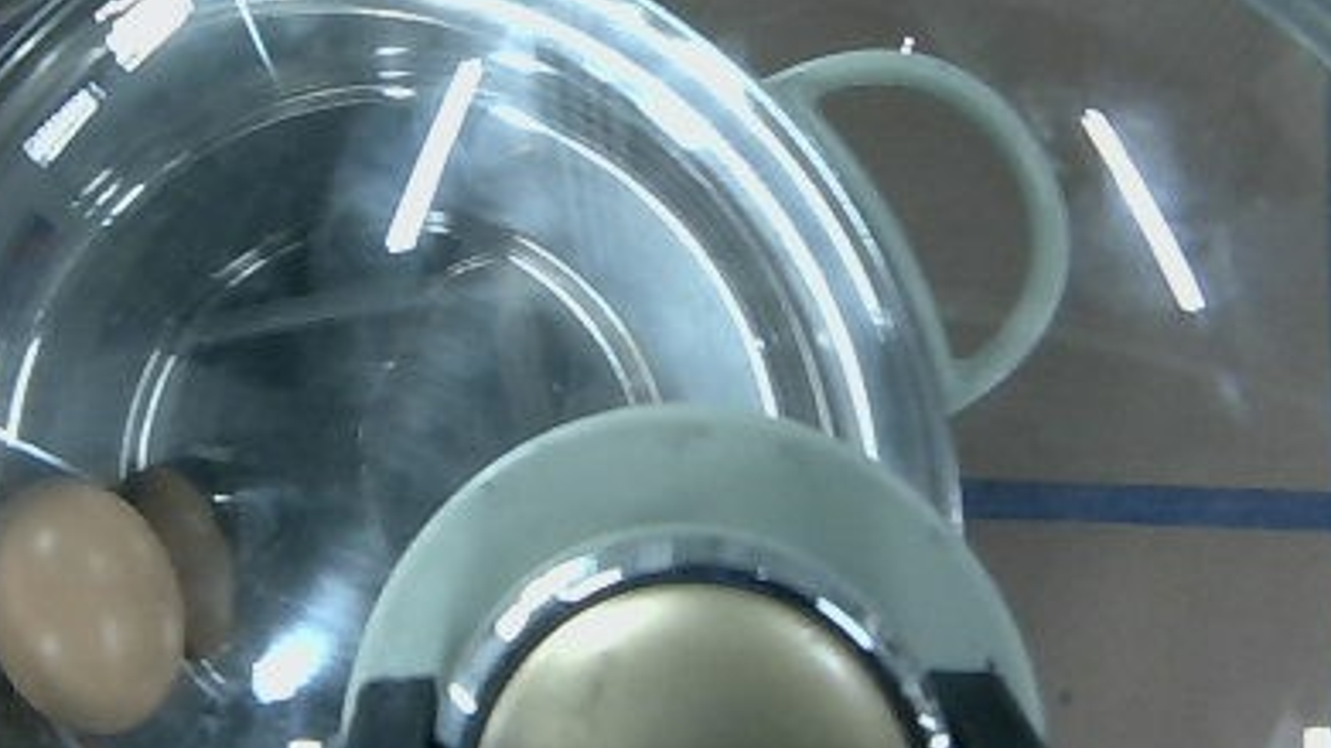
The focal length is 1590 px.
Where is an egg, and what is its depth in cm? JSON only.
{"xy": [80, 599], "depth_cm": 28.5}
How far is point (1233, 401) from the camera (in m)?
0.405
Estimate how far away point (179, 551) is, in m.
0.300
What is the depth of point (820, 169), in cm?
28.1
